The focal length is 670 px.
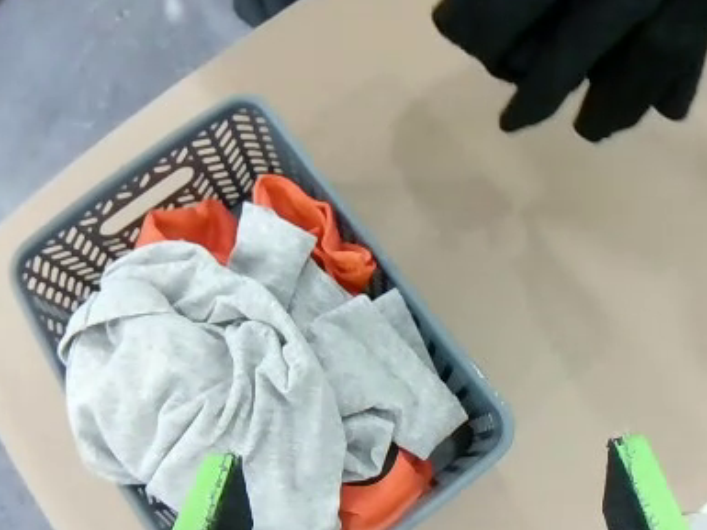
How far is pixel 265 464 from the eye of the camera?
1.179 ft

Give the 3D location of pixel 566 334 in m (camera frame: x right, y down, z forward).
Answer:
(0.170, 0.057, 0.515)

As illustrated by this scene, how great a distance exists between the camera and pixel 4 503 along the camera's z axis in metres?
1.37

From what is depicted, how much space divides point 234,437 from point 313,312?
92mm

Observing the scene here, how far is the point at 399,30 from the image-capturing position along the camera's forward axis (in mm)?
613

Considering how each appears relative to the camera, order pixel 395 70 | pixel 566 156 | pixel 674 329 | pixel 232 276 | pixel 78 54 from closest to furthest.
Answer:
pixel 232 276 < pixel 674 329 < pixel 566 156 < pixel 395 70 < pixel 78 54

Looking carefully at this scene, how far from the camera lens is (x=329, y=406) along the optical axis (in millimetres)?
361

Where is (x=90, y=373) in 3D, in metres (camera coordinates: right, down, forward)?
(-0.156, 0.064, 0.371)

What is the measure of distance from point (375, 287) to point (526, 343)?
14.9 cm

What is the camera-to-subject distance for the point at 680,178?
545mm

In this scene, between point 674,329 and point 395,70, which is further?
point 395,70

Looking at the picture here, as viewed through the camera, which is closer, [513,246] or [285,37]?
[513,246]

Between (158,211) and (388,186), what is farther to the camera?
(388,186)

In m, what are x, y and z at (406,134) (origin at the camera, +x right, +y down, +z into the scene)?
(0.046, -0.115, 0.579)

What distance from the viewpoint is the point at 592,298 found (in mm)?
521

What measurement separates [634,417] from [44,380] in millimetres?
498

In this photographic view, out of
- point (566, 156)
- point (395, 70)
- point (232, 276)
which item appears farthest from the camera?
point (395, 70)

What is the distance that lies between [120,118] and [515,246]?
4.550 feet

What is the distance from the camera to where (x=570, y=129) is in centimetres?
56.7

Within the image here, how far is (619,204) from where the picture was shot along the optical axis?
54.2 centimetres

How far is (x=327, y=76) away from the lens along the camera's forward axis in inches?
23.79

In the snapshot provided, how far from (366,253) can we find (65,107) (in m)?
1.56

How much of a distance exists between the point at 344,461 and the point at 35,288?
0.26 metres
